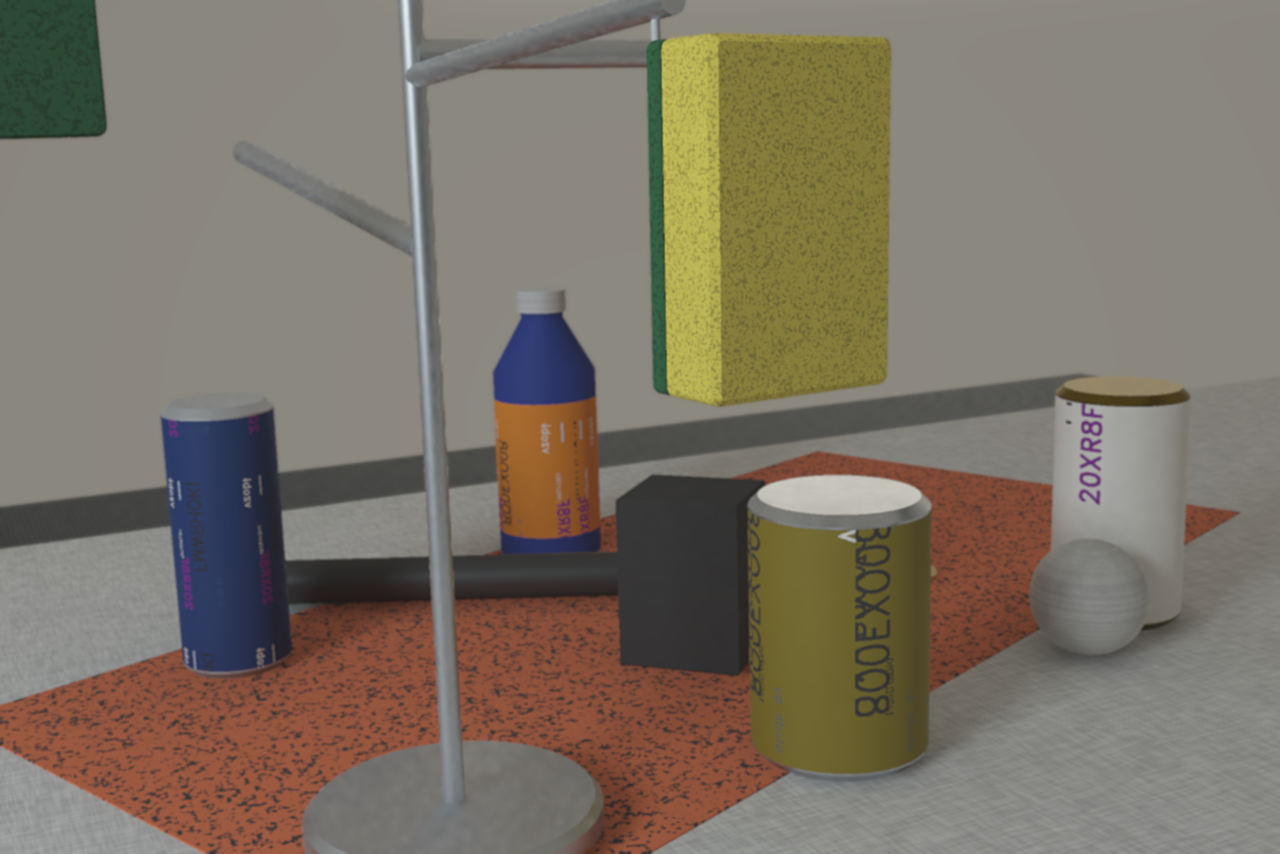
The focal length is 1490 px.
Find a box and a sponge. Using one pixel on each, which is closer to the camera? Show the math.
Box: pixel (684, 573), depth ≈ 70.8 cm
Sponge: pixel (768, 214), depth ≈ 38.1 cm
Depths: 38.1 < 70.8
Closer: sponge
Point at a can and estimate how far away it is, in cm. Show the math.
Pixel: (1125, 476)
Opposite edges: (1052, 499), (1185, 506)
Span in the image = √((1185 - 1052)² + (506 - 499)²) = 133 px
Physical span ≈ 6.5 cm
Distance from the camera = focal length · physical span / span in the image = 1490 · 6.5 / 133 = 72.8 cm
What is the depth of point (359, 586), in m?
0.823
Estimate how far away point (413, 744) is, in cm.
64.1
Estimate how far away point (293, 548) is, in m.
0.956
